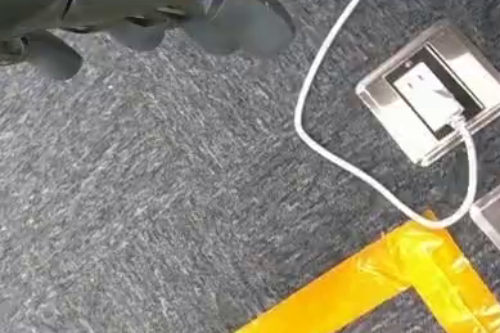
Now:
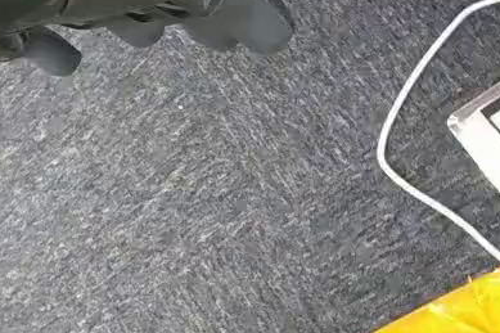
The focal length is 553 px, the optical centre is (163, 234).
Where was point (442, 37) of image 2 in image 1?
[348, 10]
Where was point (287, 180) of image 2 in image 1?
[214, 151]
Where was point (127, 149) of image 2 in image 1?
[62, 131]
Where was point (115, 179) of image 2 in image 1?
[51, 160]
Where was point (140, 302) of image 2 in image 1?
[83, 278]
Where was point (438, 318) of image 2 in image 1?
[356, 271]
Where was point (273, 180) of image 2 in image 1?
[201, 152]
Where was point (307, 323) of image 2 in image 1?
[240, 285]
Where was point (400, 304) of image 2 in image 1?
[322, 261]
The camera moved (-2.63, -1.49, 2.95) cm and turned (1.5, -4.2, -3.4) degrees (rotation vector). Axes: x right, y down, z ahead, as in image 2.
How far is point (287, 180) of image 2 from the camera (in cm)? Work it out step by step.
Match in image 1: (214, 151)
Lens distortion: small
With the camera's turn undone = (214, 151) rotated by (-1.5, 4.2, 3.4) degrees = (259, 169)
Parallax in x = 259 - 287 = -28 px
Pixels from centre = 259 - 163 = 96 px
Depth = (focal length · move right - pixels from centre · move ahead) / parallax = (553 · (-2.63) - 96 · 2.95) / (-28) = (-1454.39 - 283.2) / (-28) = -1737.59 / (-28) = 62.1 cm
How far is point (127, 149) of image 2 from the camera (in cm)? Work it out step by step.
Match in image 1: (62, 131)
Lens distortion: small
With the camera's turn undone = (62, 131) rotated by (-1.5, 4.2, 3.4) degrees = (109, 142)
Parallax in x = 109 - 127 = -18 px
Pixels from centre = 109 - 163 = -54 px
Depth = (focal length · move right - pixels from centre · move ahead) / parallax = (553 · (-2.63) - (-54) · 2.95) / (-18) = (-1454.39 - (-159.3)) / (-18) = -1295.09 / (-18) = 71.9 cm
